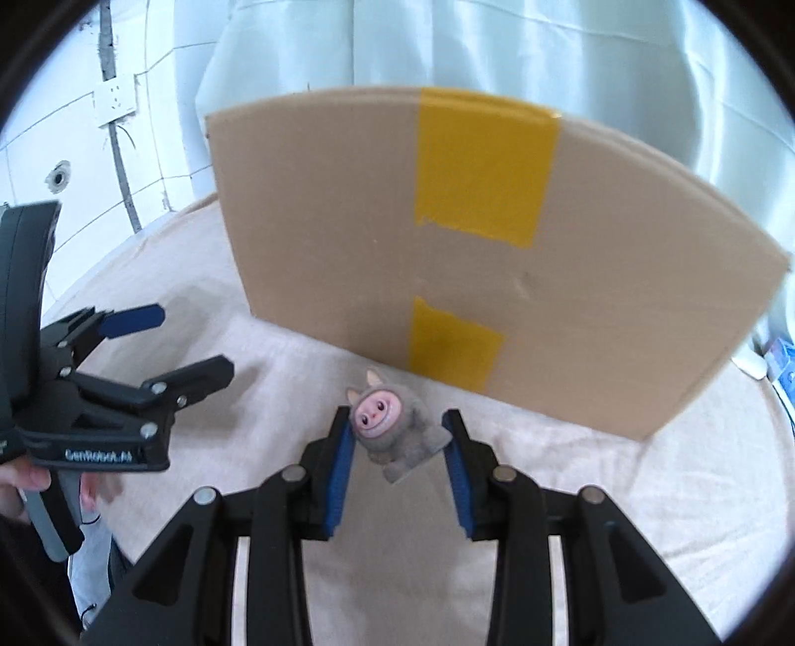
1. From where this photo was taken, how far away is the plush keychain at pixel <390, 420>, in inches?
Depth: 4 inches.
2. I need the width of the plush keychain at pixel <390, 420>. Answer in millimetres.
About 34 millimetres across.
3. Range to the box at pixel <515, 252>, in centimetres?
12 centimetres or so.
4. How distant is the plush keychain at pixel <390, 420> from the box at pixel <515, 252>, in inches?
Around 3 inches, point to point.
